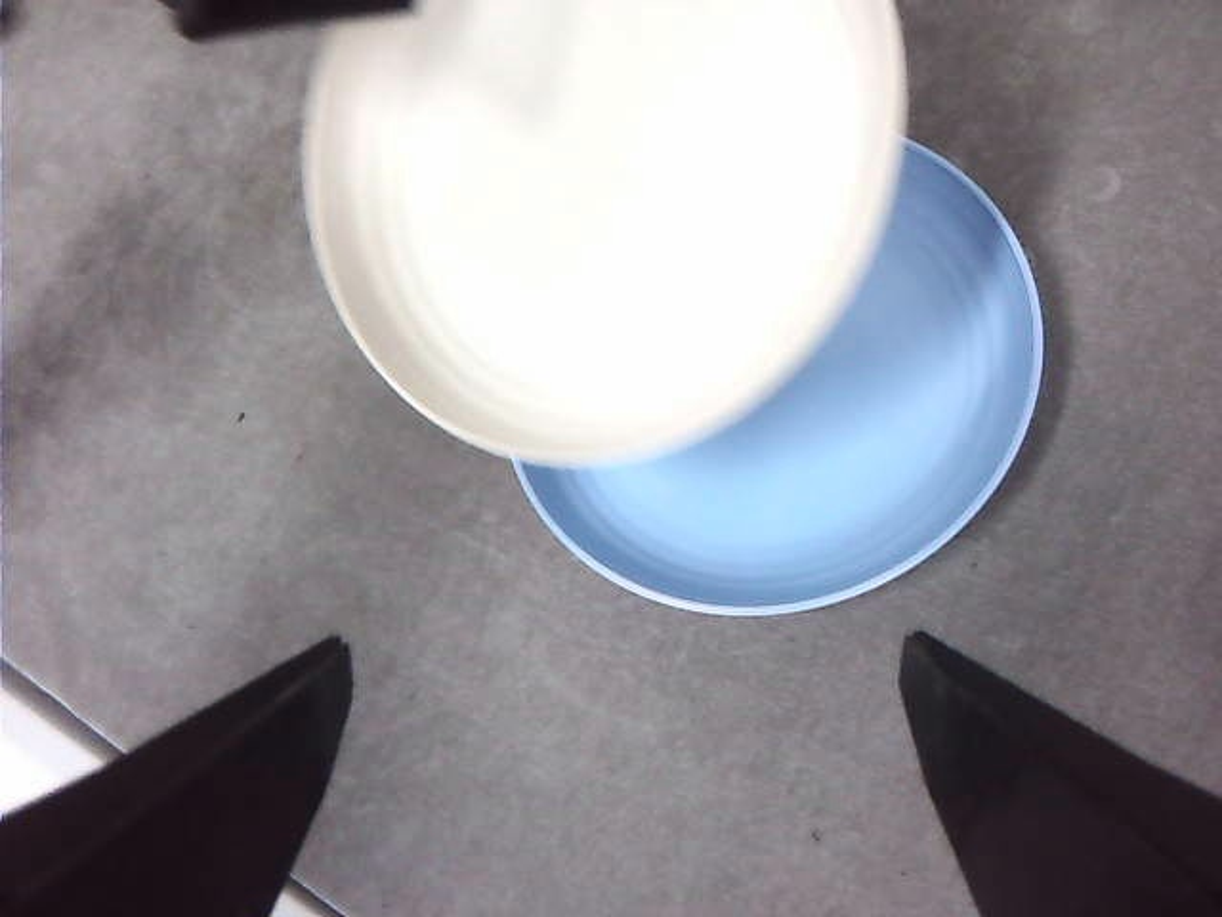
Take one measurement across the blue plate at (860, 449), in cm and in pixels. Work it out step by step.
True span: about 18.0 cm
Edges: (626, 588), (1028, 261)
Apparent span = sqrt((1028 - 626)^2 + (588 - 261)^2) = 518 px
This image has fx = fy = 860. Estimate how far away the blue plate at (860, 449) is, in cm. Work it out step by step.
Depth = focal length * true span / apparent span = 860 * 18.0 / 518 = 29.9 cm
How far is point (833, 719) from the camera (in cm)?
29.6
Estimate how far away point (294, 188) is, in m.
0.449
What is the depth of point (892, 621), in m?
0.300
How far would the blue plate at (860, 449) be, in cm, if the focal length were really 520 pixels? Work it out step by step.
Depth = focal length * true span / apparent span = 520 * 18.0 / 518 = 18.1 cm
